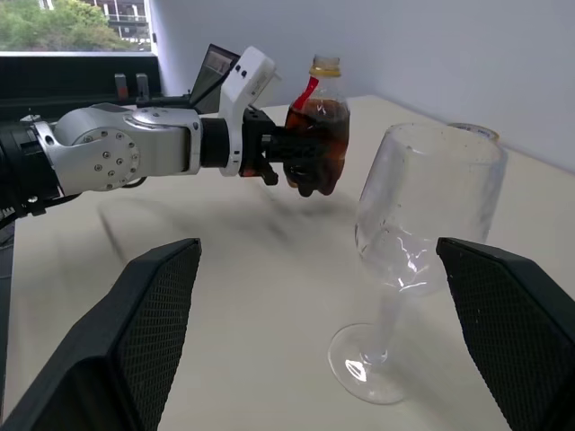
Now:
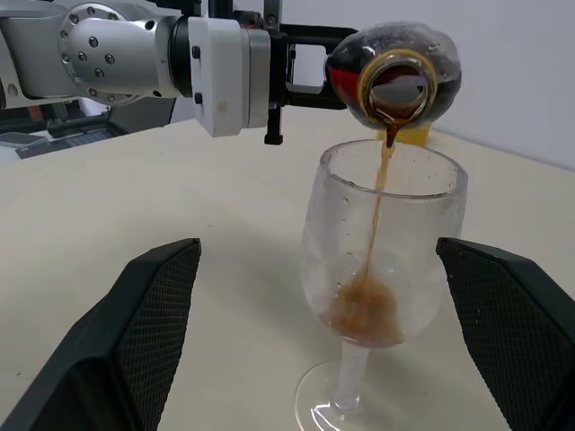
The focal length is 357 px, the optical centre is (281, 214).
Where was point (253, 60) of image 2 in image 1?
moved
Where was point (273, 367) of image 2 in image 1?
[312, 319]
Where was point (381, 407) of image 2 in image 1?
[405, 366]
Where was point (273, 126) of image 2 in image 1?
moved
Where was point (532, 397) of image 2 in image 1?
on the gripper
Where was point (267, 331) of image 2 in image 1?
[310, 291]
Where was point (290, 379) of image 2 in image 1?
[326, 331]
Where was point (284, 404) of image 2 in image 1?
[318, 349]
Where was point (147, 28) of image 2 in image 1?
moved
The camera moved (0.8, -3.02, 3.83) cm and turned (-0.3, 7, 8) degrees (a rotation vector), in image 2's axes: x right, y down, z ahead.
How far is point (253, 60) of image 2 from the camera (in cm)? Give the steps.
In image 1: it moved, so can't triangulate
Estimated depth: about 18.2 cm
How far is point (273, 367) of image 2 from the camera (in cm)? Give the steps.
In image 1: (312, 319)
Lens distortion: small
With the camera's turn undone = (312, 319) rotated by (0.3, -7, -8) degrees = (283, 314)
Parallax in y = 314 - 367 = -53 px
Pixels from centre = 314 - 214 = 100 px
Depth = (focal length * move down - pixels from centre * move ahead) / parallax = (357 * (-3.02) - 100 * 3.83) / (-53) = (-1078.14 - 383) / (-53) = -1461.14 / (-53) = 27.6 cm
